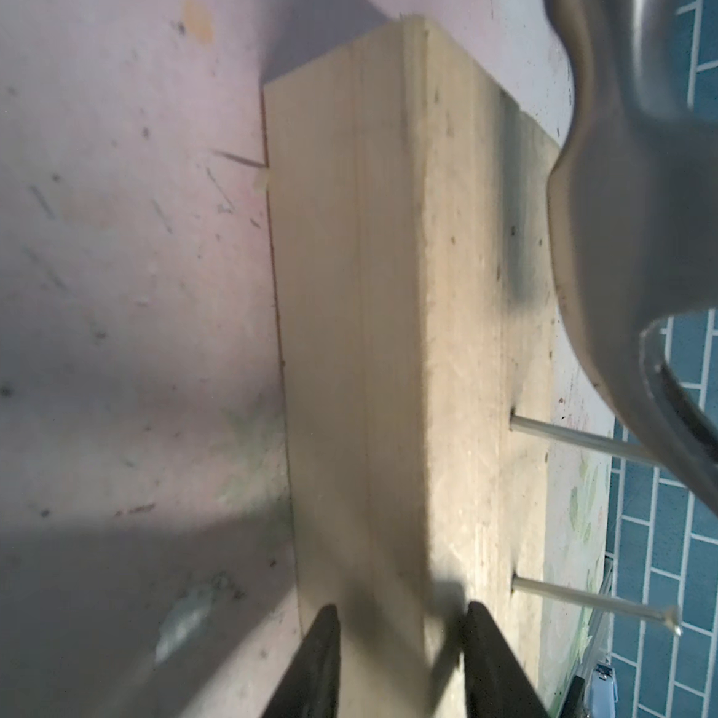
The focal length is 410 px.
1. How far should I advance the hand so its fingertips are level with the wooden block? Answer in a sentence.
Along the tool axis, the wooden block sits beyond the tool tip by 14 millimetres.
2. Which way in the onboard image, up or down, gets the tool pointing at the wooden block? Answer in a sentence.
In the wrist camera image, pointing straight at the wooden block requires the gripper to move up.
